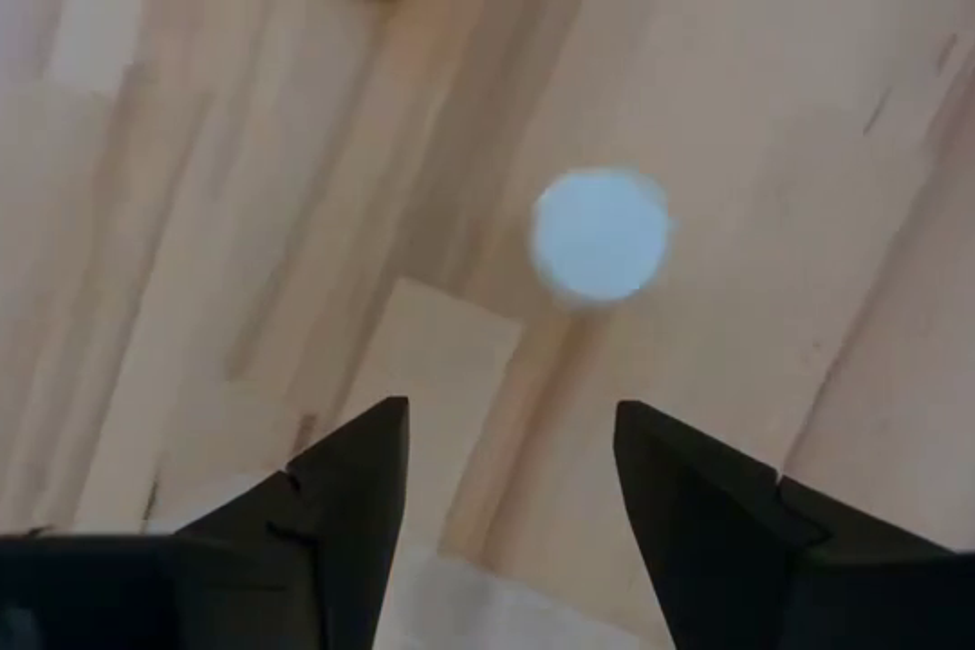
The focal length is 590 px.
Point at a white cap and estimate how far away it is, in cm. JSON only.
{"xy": [600, 210], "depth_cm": 11.2}
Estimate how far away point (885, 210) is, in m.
0.172
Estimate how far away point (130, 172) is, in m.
0.171
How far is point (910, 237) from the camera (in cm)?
17.3
